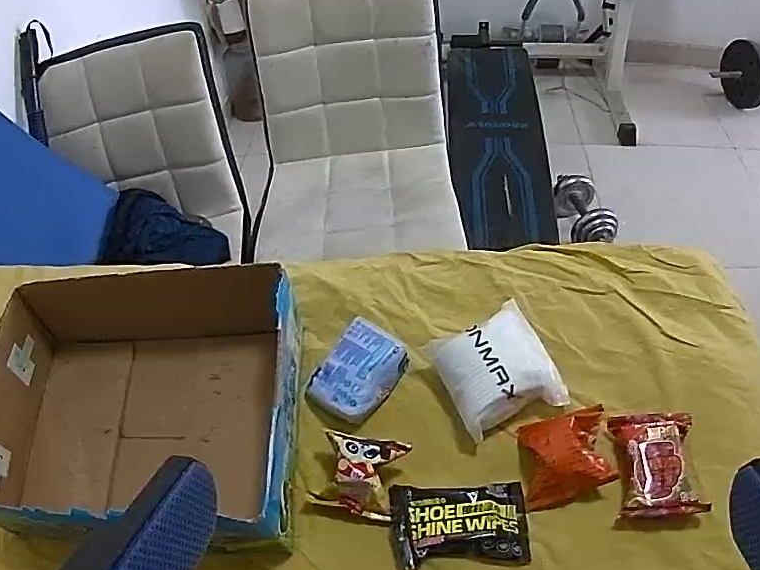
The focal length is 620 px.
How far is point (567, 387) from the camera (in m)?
0.679
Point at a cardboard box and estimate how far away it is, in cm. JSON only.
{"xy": [107, 375], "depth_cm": 65.9}
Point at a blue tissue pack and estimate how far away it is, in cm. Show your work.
Position in the image: (363, 366)
Edge pixels: (331, 411), (387, 333)
Size in pixels = √((387 − 331)² + (411 − 333)²) = 96 px
True size ≈ 10.7 cm
Depth = focal length × true size / size in pixels = 620 × 10.7 / 96 = 69.1 cm
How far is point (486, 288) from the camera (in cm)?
76.5
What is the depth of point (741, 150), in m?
2.127
